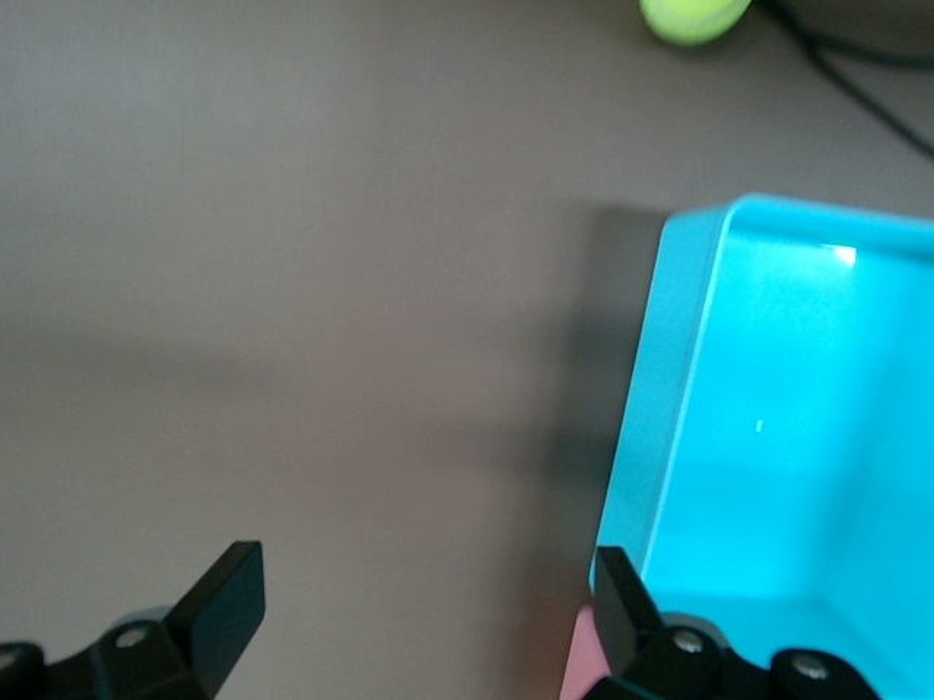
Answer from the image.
forward gap from the gripper tips along the gripper's pointing direction to the yellow-green tennis ball at pixel column 686, row 22 (inches): 7.4
claw tip to the blue bin at pixel column 769, row 509 distance (inches): 15.9
pre-approach end effector alignment for the yellow-green tennis ball at pixel column 686, row 22 (inches): right by 5.4 / up by 9.1
